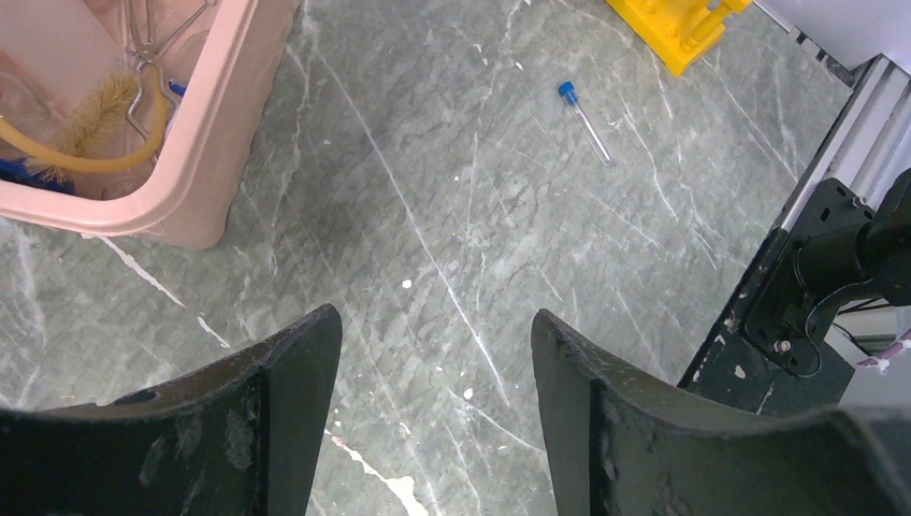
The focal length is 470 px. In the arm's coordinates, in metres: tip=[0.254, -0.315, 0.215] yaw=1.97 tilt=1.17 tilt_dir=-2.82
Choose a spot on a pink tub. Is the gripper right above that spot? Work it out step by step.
Pink tub: pixel (210, 115)
Going straight down, the gripper lands at: (394, 357)
Error right in the image ≈ -0.100 m
Error up in the image ≈ 0.099 m
Image right, in the arm's axes = (cos(yaw), sin(yaw)) = (cos(1.97), sin(1.97)) = (-0.389, 0.921)
Image up, in the arm's axes = (-sin(yaw), cos(yaw)) = (-0.921, -0.389)
Move = error right × image right + error up × image up = -0.100 × (-0.389, 0.921) + 0.099 × (-0.921, -0.389) = (-0.052, -0.131) m
New position = tip + move = (0.254, -0.315) + (-0.052, -0.131) = (0.202, -0.446) m
Distance to move = √((-0.052)² + (-0.131)²) = 0.141 m
Lined up (within 0.02 m)? 0.141 ≥ 0.02, so no
